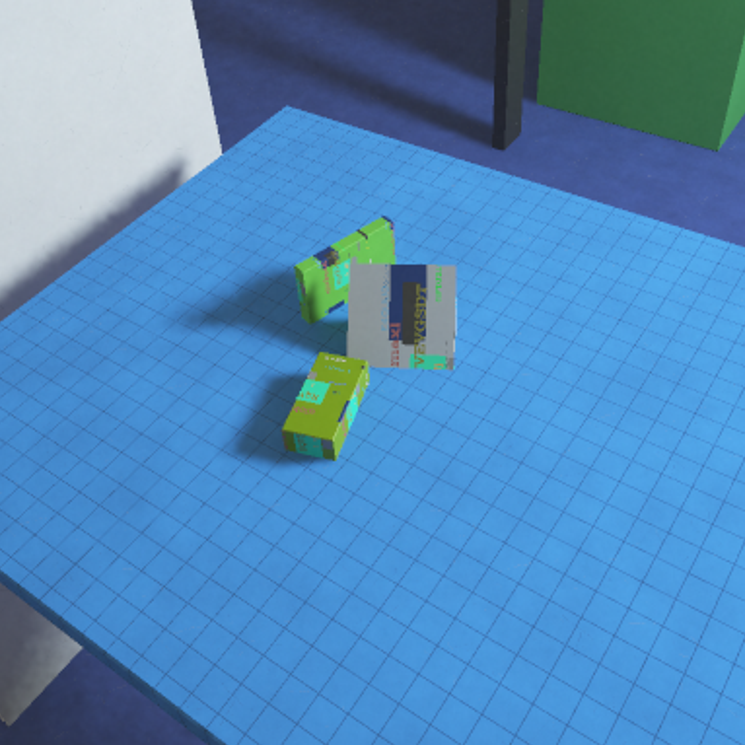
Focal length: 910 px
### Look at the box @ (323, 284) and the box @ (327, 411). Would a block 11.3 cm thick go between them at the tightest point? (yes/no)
no

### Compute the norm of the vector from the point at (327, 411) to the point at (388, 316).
about 11.5 cm

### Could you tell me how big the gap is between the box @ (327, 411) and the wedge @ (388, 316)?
about 1.3 cm

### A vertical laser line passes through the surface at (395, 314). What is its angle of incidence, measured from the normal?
about 48°

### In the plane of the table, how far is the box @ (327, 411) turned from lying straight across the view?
about 72°

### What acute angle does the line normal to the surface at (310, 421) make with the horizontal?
about 90°

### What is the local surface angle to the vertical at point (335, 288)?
about 0°

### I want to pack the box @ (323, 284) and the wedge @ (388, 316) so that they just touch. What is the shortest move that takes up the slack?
about 2.2 cm

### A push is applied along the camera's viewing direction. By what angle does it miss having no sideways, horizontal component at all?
about 43°

